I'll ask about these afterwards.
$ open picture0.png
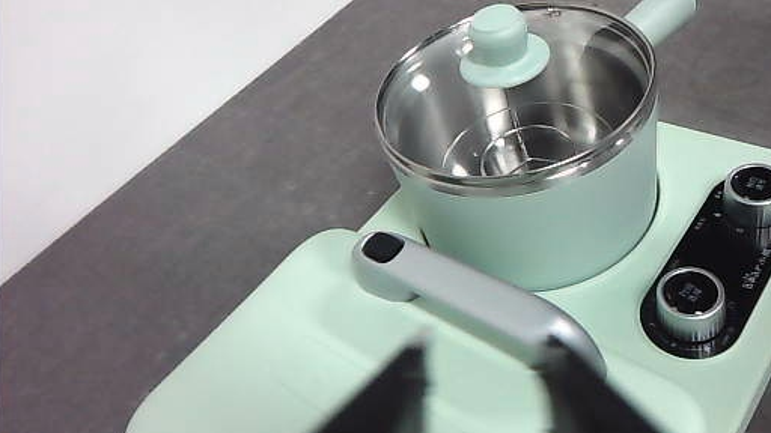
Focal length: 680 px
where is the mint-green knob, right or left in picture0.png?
right
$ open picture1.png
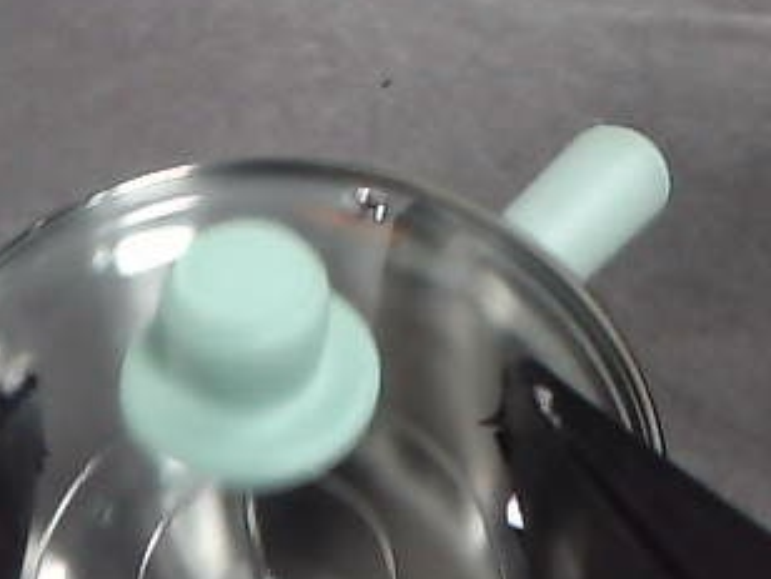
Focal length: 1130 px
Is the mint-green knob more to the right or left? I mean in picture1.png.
left
